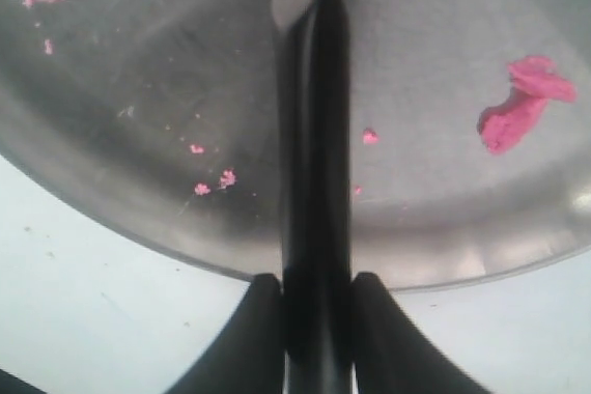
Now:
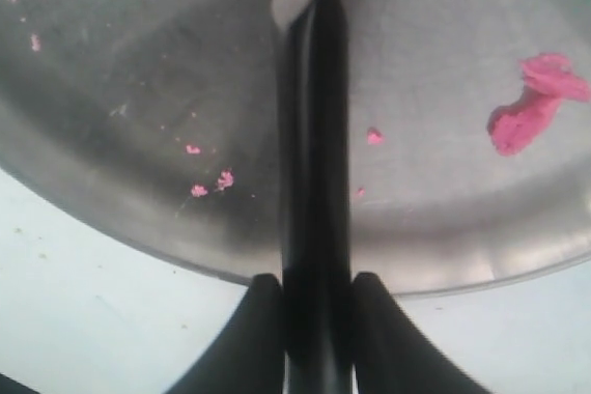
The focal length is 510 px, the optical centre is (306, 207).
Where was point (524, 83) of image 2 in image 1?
[511, 84]
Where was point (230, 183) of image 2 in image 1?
[232, 181]
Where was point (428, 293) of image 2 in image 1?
[423, 289]
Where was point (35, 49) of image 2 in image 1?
[48, 52]
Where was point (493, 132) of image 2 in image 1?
[482, 131]
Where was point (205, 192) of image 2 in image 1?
[208, 190]
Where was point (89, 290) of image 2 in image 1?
[95, 288]
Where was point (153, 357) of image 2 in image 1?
[156, 354]
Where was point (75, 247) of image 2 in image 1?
[82, 245]
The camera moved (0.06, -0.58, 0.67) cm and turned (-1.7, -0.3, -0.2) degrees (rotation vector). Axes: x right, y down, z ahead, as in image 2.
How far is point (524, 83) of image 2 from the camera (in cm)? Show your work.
In image 1: (511, 84)
Lens distortion: small
Corrected for the turn = (511, 84) rotated by (1.7, 0.3, 0.2) degrees = (516, 68)
Shift in y = 68 - 83 = -15 px
Pixels from centre = 68 - 207 = -139 px
Depth = (focal length * move down - pixels from centre * move ahead) / shift = (510 * (-0.58) - (-139) * 0.67) / (-15) = (-295.8 - (-93.13)) / (-15) = -202.67 / (-15) = 13.5 cm
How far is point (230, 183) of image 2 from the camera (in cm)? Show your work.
In image 1: (232, 181)
Lens distortion: small
Corrected for the turn = (232, 181) rotated by (1.7, 0.3, 0.2) degrees = (235, 166)
Shift in y = 166 - 183 = -17 px
Pixels from centre = 166 - 207 = -41 px
Depth = (focal length * move down - pixels from centre * move ahead) / shift = (510 * (-0.58) - (-41) * 0.67) / (-17) = (-295.8 - (-27.47)) / (-17) = -268.33 / (-17) = 15.8 cm
